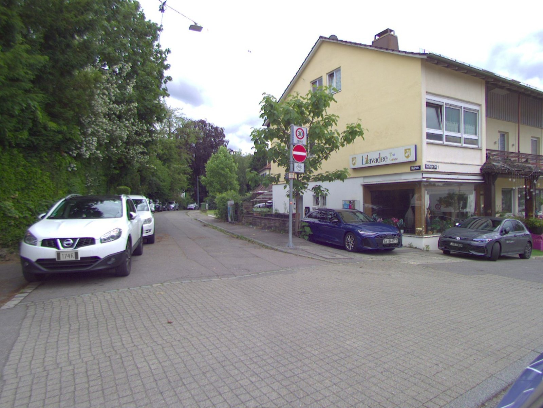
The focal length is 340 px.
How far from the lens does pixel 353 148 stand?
1598cm

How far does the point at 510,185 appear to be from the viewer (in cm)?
1909

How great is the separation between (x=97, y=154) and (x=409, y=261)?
35.0 feet

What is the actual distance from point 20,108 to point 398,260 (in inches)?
415

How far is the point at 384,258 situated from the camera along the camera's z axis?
997cm

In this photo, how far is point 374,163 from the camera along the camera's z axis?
14.8m

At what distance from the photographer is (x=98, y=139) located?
12.7m

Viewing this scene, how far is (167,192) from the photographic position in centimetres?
5110

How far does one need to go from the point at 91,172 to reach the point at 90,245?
725 cm

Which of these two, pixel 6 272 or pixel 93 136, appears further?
pixel 93 136

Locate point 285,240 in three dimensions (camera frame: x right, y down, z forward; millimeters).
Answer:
(527, 1290, 12523)

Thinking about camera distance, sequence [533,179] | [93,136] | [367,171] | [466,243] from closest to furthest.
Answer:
[466,243] → [93,136] → [367,171] → [533,179]

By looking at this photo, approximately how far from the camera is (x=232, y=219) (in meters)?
21.4

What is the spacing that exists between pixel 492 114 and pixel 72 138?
19.7m

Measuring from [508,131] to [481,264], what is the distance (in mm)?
13275

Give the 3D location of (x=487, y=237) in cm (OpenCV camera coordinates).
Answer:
(708, 107, 1115)

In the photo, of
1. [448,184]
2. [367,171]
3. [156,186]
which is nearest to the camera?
[448,184]

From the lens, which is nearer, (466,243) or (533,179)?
(466,243)

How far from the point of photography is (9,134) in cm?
756

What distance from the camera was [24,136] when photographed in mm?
7964

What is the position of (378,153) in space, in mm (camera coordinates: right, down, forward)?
(4604, -2071, 14519)

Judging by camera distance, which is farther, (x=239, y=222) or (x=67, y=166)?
(x=239, y=222)

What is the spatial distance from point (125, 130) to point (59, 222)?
7.07 metres
